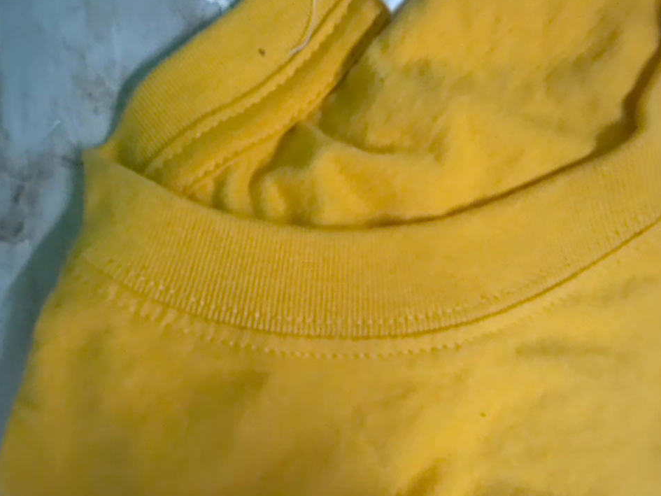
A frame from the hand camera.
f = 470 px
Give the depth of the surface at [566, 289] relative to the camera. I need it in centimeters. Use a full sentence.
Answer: From where the picture was taken, the surface at [566, 289] is about 11.5 cm away.
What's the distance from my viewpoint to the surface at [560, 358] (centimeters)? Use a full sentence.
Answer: In camera coordinates, the surface at [560, 358] has a depth of 11.6 cm.
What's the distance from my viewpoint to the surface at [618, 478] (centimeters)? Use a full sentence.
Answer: The surface at [618, 478] appears at a camera distance of 12.0 cm.
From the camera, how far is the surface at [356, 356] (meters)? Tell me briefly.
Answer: The depth of the surface at [356, 356] is 0.100 m.
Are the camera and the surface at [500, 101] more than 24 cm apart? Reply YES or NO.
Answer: NO
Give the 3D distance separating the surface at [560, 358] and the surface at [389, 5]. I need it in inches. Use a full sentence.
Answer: The direct distance between the surface at [560, 358] and the surface at [389, 5] works out to 3.2 in.
